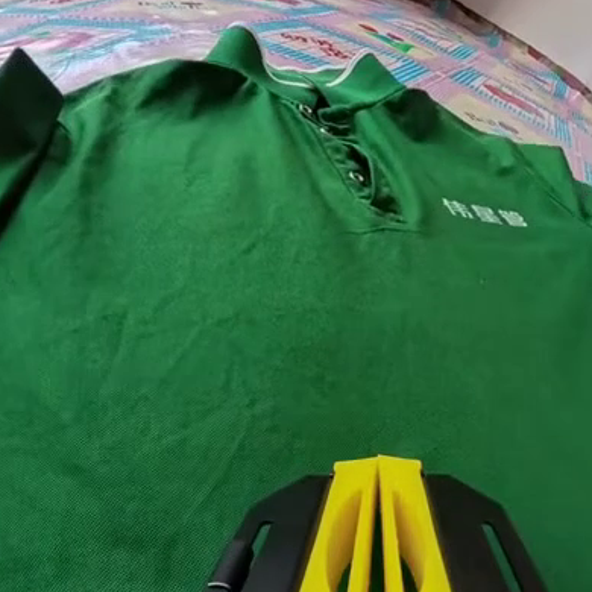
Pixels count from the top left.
In this photo, of point [433, 530] and point [369, 228], the more distant one is point [369, 228].
Of point [316, 491] and point [521, 377], the one farther from the camera is point [521, 377].
Between point [169, 202] and point [536, 492], the one closer to the camera is point [536, 492].
From where the picture was taken, point [96, 509] is about 141 millimeters away.
